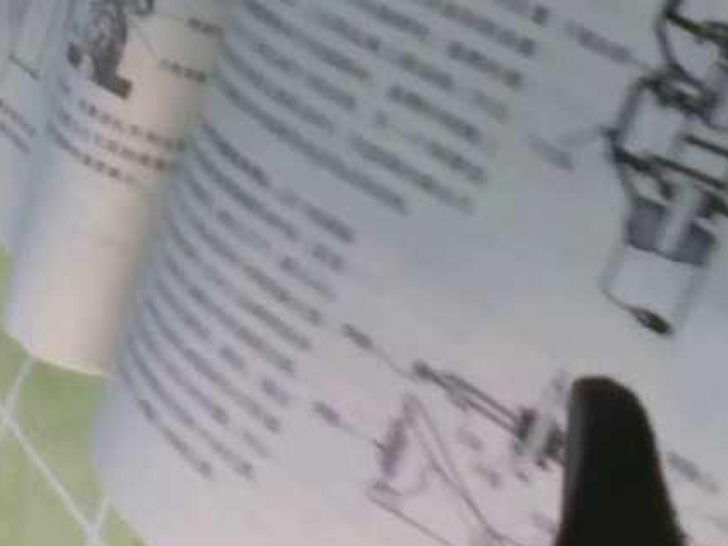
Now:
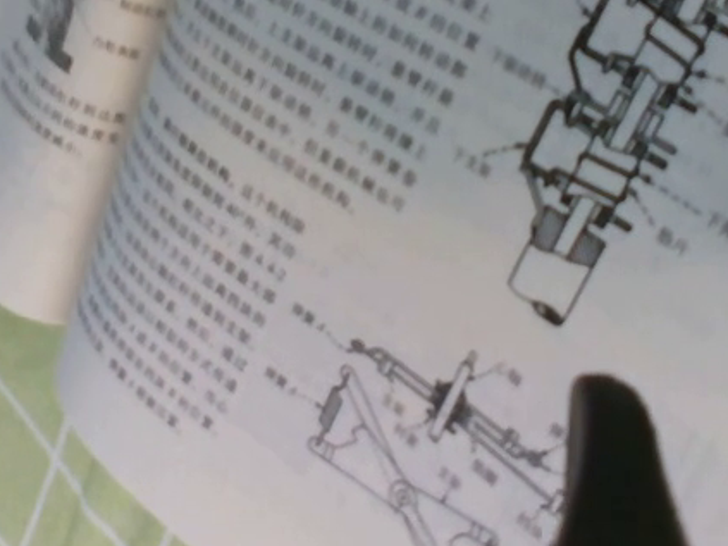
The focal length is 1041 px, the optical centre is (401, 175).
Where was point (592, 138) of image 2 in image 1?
[690, 117]
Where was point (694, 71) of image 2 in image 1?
out of view
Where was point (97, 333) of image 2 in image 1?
[128, 369]
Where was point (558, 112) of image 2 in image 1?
[647, 90]
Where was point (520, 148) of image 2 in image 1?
[605, 133]
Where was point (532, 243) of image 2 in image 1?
[628, 242]
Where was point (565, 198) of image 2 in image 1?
[662, 188]
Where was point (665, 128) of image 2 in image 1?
out of view
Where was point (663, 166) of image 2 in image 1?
out of view
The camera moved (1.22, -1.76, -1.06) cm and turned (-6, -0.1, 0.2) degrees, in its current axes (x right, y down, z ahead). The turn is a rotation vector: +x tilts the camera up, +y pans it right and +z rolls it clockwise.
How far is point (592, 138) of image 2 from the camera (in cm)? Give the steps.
Same point in image 1: (690, 117)
Lens distortion: small
Corrected for the turn = (690, 117) rotated by (6, 0.1, -0.2) degrees = (695, 6)
Shift in y = 6 - 138 = -132 px
Pixels from centre = 6 - 175 = -169 px
Depth = (focal length × move down - pixels from centre × move ahead) / shift = (1041 × (-1.76) - (-169) × (-1.06)) / (-132) = (-1832.16 - 179.14) / (-132) = -2011.3 / (-132) = 15.2 cm
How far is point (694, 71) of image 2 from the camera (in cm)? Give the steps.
Same point in image 1: out of view, so can't triangulate
Estimated depth ≈ 14.6 cm
